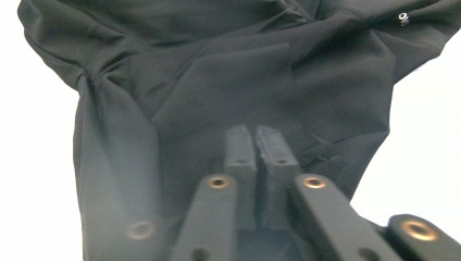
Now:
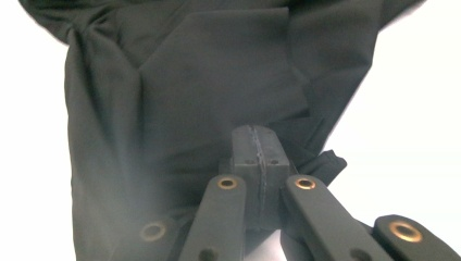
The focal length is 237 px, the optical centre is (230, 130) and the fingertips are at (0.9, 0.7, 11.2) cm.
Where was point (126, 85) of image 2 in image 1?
[139, 135]
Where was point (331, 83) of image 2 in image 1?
[350, 145]
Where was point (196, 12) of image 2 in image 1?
[205, 57]
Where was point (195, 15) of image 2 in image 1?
[203, 59]
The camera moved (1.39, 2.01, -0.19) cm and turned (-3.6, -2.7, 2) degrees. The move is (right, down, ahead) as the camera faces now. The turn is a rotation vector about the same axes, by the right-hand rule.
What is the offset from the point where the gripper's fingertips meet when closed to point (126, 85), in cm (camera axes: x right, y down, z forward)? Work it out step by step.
Match in image 1: (139, 135)
Lens distortion: small
Corrected for the turn = (139, 135) rotated by (3.6, 2.7, -2) degrees = (152, 123)
Disparity in y = 123 − 85 = 38 px
Pixels from centre = 123 − 130 = -7 px
Depth = (focal length × move down − pixels from centre × move ahead) ÷ disparity = (237 × 2.01 − (-7) × (-0.19)) ÷ 38 = (476.37 − 1.33) ÷ 38 = 475.04 ÷ 38 = 12.5 cm
Right of the camera = (x − centre x) × depth ÷ focal length = (126 − 230) × 12.5 ÷ 237 = -5.5 cm
Down from the camera = (y − centre y) × depth ÷ focal length = (85 − 130) × 12.5 ÷ 237 = -2.4 cm
Offset = (right, down, depth) − fingertips = (-5.5, -2.4, 12.5) − (0.9, 0.7, 11.2) = (-6.4, -3.1, 1.3) cm
Between the fingers? no
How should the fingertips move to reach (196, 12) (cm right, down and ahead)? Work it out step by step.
Match in image 1: (205, 57)
Lens distortion: small
Corrected for the turn = (205, 57) rotated by (3.6, 2.7, -2) degrees = (213, 41)
Disparity in y = 41 − 12 = 29 px
Pixels from centre = 41 − 130 = -89 px
Depth = (focal length × move down − pixels from centre × move ahead) ÷ disparity = (237 × 2.01 − (-89) × (-0.19)) ÷ 29 = (476.37 − 16.91) ÷ 29 = 459.46 ÷ 29 = 15.8 cm
Right of the camera = (x − centre x) × depth ÷ focal length = (196 − 230) × 15.8 ÷ 237 = -2.3 cm
Down from the camera = (y − centre y) × depth ÷ focal length = (12 − 130) × 15.8 ÷ 237 = -7.9 cm
Offset = (right, down, depth) − fingertips = (-2.3, -7.9, 15.8) − (0.9, 0.7, 11.2) = (-3.2, -8.6, 4.6) cm
Between the fingers? no
